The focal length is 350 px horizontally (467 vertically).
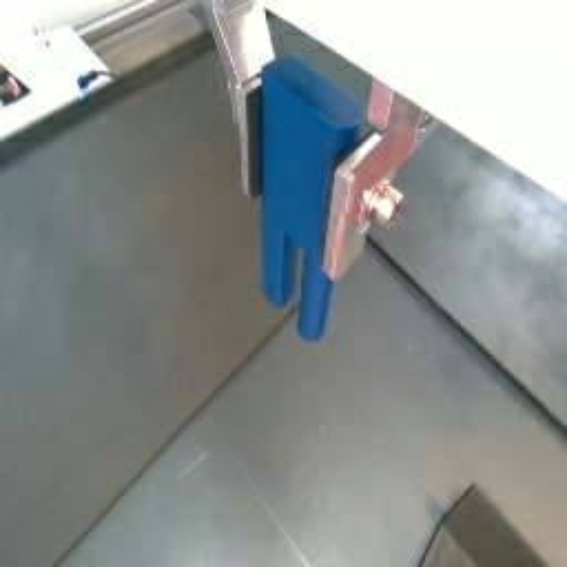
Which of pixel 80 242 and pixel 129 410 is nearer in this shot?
pixel 80 242

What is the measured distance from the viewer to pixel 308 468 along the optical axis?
32.2 cm

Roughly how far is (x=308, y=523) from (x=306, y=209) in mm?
246

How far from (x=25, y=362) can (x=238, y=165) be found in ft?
0.69

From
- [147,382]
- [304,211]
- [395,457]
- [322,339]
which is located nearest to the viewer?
[304,211]

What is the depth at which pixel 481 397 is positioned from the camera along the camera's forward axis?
0.36 meters

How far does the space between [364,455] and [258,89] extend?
284 mm

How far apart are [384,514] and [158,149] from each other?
310 mm

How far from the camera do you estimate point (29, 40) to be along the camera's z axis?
35.7cm

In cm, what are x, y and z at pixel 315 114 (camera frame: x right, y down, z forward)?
(1.2, -4.1, 11.0)

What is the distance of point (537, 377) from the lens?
352 mm

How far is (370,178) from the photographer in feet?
0.35

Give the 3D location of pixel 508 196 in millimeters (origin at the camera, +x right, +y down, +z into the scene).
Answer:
(244, -71, 363)

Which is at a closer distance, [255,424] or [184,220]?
[184,220]

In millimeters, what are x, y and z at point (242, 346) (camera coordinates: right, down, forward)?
(-35, 46, 352)

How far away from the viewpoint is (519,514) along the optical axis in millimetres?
315

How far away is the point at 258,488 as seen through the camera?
31.2 cm

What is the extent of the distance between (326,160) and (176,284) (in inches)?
8.75

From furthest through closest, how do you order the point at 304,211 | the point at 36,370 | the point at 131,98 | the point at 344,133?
the point at 131,98
the point at 36,370
the point at 304,211
the point at 344,133

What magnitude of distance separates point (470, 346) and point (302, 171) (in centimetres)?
34.2

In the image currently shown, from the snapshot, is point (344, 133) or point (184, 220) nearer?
point (344, 133)

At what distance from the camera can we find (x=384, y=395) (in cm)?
35.6

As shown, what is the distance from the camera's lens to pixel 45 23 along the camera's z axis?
0.60 meters
